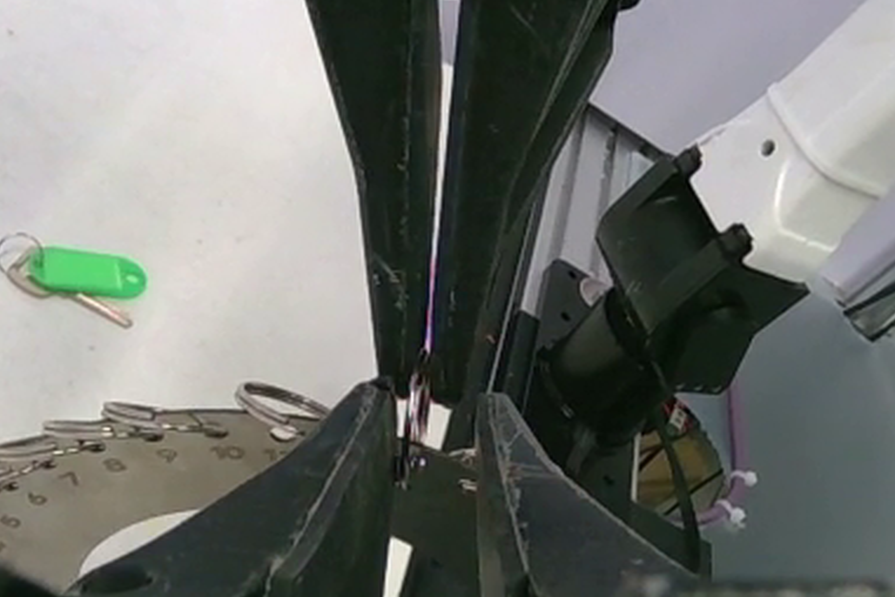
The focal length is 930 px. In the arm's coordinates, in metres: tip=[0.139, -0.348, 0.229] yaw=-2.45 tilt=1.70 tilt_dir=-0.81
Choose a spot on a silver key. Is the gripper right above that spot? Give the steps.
Silver key: at (15, 269)
Going straight down, the gripper lands at: (431, 408)
Error right in the image ≈ -0.092 m
Error up in the image ≈ 0.188 m
Image right, in the arm's axes = (cos(yaw), sin(yaw)) = (cos(-2.45), sin(-2.45)) = (-0.770, -0.638)
Image up, in the arm's axes = (-sin(yaw), cos(yaw)) = (0.638, -0.770)
Move = error right * image right + error up * image up = -0.092 * (-0.770, -0.638) + 0.188 * (0.638, -0.770) = (0.191, -0.086) m
New position = tip + move = (0.139, -0.348) + (0.191, -0.086) = (0.330, -0.434) m
Distance to move = sqrt(0.191^2 + (-0.086)^2) = 0.209 m
Lined up (within 0.02 m)? 0.209 >= 0.02, so no
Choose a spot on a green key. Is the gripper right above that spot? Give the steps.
Green key: at (62, 269)
Going straight down, the gripper lands at: (431, 408)
Error right in the image ≈ -0.076 m
Error up in the image ≈ 0.192 m
Image right, in the arm's axes = (cos(yaw), sin(yaw)) = (cos(-2.45), sin(-2.45)) = (-0.770, -0.638)
Image up, in the arm's axes = (-sin(yaw), cos(yaw)) = (0.638, -0.770)
Move = error right * image right + error up * image up = -0.076 * (-0.770, -0.638) + 0.192 * (0.638, -0.770) = (0.181, -0.099) m
New position = tip + move = (0.139, -0.348) + (0.181, -0.099) = (0.320, -0.447) m
Distance to move = sqrt(0.181^2 + (-0.099)^2) = 0.206 m
Lined up (within 0.02 m)? 0.206 >= 0.02, so no
